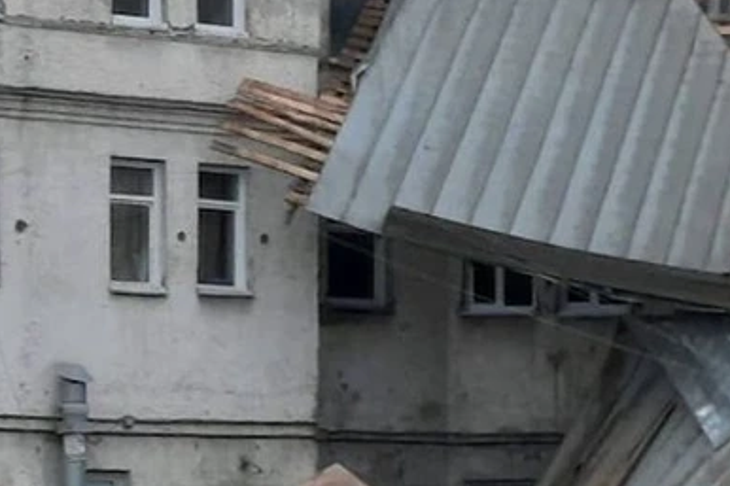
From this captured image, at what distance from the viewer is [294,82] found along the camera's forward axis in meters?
34.5

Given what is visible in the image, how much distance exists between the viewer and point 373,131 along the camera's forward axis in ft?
106

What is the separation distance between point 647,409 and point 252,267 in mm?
5067

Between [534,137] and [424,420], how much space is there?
523cm

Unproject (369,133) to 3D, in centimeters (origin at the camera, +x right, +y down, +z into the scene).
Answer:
(5, -118, 3213)

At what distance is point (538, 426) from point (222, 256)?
450cm

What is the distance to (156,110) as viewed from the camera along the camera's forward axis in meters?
33.3

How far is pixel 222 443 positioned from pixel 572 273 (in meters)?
4.82

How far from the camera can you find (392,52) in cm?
3303

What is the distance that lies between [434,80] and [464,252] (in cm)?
215

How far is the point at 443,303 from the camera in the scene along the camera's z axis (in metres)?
35.8

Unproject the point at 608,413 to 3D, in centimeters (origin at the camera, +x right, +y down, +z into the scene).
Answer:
(263, 185, 3242)

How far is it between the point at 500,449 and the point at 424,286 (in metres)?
2.16

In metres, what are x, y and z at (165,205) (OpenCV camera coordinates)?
(-2.23, -0.43, 33.36)

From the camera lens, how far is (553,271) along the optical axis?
31.3 meters

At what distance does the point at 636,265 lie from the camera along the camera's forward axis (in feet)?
101

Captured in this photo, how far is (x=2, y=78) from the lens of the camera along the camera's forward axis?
3231 cm

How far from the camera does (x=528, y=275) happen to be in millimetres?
33803
